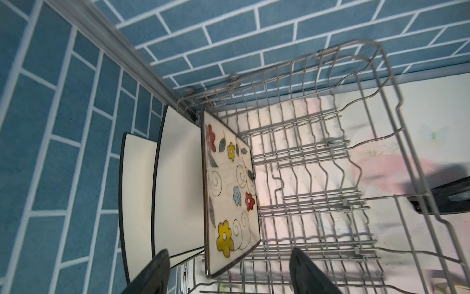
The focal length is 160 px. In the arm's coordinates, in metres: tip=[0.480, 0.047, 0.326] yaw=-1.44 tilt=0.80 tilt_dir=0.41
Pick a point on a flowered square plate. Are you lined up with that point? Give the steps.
Flowered square plate: at (229, 190)
Spot straight below the gripper: (267, 220)
Error right in the image ≈ -0.052 m
Error up in the image ≈ 0.050 m
Image right, in the arm's axes = (cos(yaw), sin(yaw)) = (cos(-1.44), sin(-1.44)) = (0.130, -0.991)
Image up, in the arm's axes = (-sin(yaw), cos(yaw)) = (0.991, 0.130)
Move = error right × image right + error up × image up = -0.052 × (0.130, -0.991) + 0.050 × (0.991, 0.130) = (0.043, 0.058) m
Goal = tip + move = (0.480, 0.047) + (0.043, 0.058) = (0.523, 0.105) m
Length of the move = √(0.043² + 0.058²) = 0.072 m
Lined up (within 0.02 m)? 0.072 ≥ 0.02, so no
